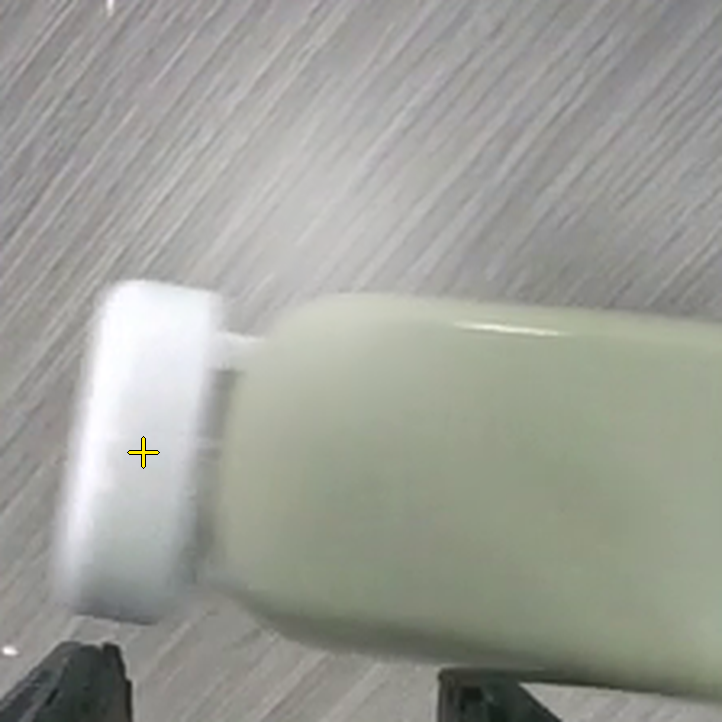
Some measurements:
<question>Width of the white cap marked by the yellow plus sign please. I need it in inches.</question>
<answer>0.4</answer>
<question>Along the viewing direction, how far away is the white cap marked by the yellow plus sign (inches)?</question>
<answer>3.9</answer>
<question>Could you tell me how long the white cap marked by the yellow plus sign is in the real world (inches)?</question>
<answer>1.1</answer>
